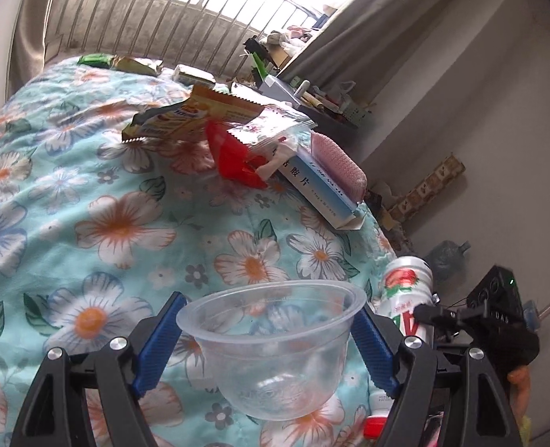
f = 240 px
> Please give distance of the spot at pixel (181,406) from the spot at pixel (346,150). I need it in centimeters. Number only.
171.4
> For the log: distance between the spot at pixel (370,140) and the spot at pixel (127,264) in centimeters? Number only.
165.7
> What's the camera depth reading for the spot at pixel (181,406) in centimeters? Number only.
10.0
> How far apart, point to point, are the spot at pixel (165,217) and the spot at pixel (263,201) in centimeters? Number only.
10.8
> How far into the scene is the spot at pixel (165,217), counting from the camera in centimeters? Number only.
17.6
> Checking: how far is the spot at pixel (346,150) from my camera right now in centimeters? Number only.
160.4
